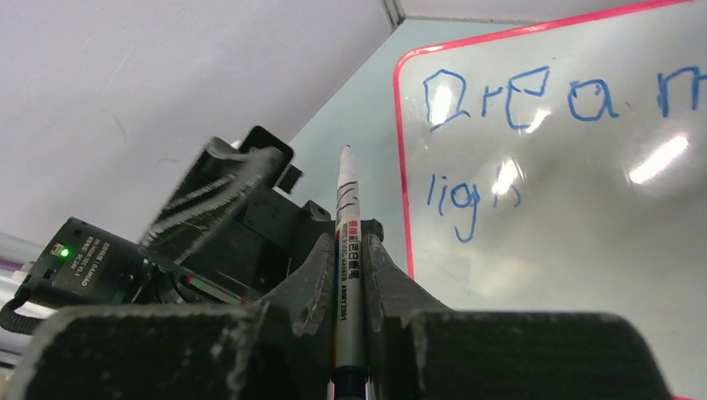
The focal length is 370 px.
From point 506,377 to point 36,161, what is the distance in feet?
2.40

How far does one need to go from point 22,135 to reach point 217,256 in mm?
548

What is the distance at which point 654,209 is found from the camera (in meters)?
0.27

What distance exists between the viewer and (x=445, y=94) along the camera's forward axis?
32.8 cm

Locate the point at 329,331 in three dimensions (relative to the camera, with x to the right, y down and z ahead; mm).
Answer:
(-6, 32, 91)

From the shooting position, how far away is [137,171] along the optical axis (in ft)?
2.17

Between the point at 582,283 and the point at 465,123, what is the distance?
0.17m

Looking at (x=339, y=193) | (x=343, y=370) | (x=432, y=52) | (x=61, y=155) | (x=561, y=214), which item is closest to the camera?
(x=343, y=370)

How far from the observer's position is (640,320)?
0.960 feet

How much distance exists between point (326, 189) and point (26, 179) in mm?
459

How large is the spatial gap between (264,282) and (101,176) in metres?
0.56

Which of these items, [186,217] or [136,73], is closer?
[186,217]

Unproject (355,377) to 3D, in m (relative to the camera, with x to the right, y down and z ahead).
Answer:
(0.000, 0.042, 0.088)

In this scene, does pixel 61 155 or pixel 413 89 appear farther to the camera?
pixel 61 155

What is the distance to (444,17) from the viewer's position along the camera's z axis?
820mm

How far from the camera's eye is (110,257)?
0.756 feet

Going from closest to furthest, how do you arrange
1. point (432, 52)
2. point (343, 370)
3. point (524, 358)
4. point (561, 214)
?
point (524, 358), point (343, 370), point (561, 214), point (432, 52)

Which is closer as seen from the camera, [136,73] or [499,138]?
[499,138]

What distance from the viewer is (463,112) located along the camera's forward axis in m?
0.32

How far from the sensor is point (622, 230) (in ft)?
0.93

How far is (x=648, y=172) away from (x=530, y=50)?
0.12 meters

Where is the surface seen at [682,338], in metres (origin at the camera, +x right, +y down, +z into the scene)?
(0.250, 0.105, 0.281)

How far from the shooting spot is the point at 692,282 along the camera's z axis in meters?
0.27
